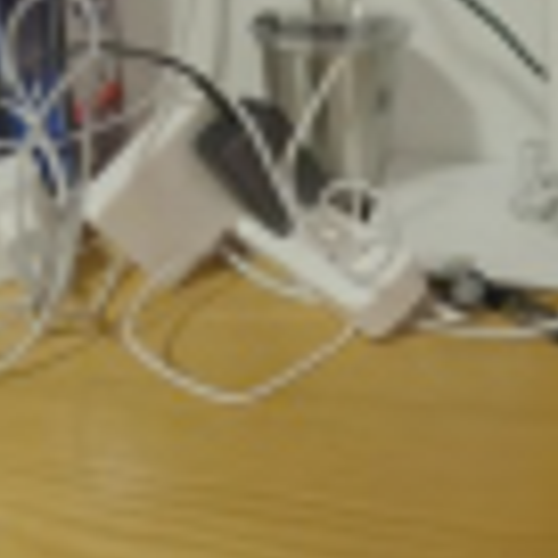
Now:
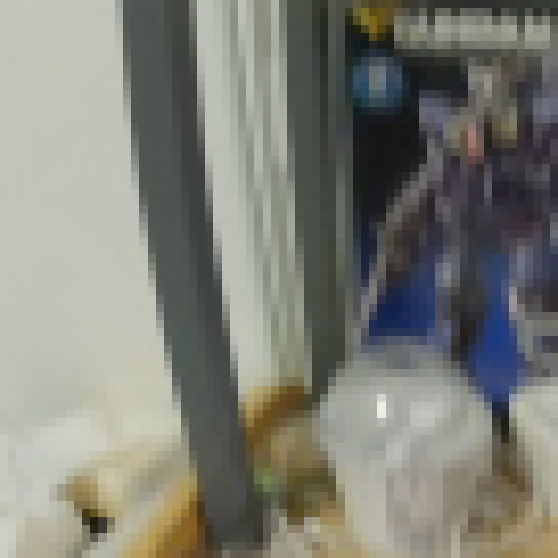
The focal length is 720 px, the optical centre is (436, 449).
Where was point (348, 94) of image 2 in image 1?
out of view
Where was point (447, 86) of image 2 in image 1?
out of view
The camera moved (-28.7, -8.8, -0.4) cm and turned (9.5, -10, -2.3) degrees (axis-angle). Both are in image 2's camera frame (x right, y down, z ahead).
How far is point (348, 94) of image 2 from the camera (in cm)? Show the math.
Same point in image 1: out of view, so can't triangulate
Estimated depth ≈ 38.7 cm
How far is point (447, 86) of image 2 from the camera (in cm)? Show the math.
Same point in image 1: out of view, so can't triangulate
Estimated depth ≈ 37.5 cm
